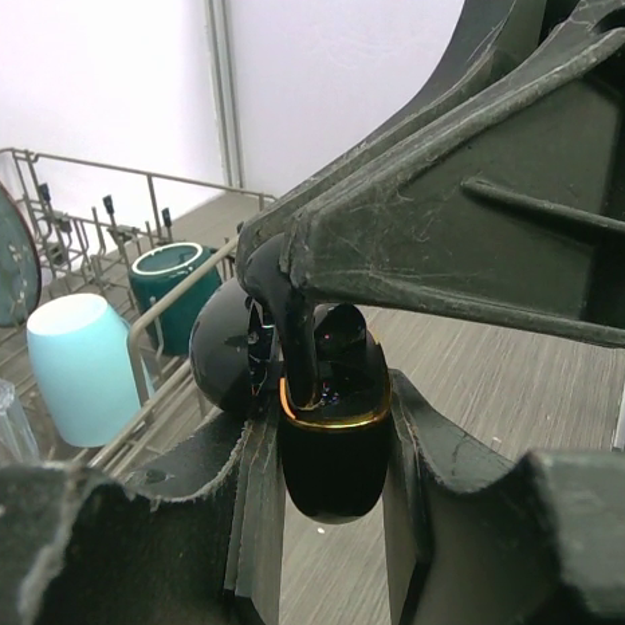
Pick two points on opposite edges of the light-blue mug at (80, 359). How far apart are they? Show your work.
Physical span ≈ 11.9 cm
Edge pixels: (71, 296), (94, 445)
Span in pixels = sqrt((94 - 71)^2 + (445 - 296)^2) = 151 px
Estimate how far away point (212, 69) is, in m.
0.900
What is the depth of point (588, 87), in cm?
10.7
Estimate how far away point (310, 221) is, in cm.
8.1
